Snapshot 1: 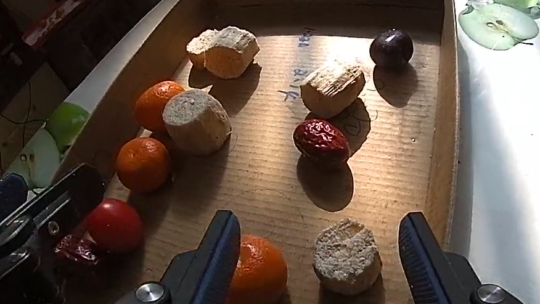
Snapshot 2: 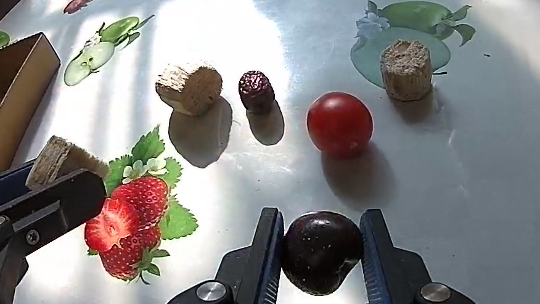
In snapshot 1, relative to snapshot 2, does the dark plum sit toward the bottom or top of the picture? top
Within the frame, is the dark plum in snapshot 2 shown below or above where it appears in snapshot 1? below
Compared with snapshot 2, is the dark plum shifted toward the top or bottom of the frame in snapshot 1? top
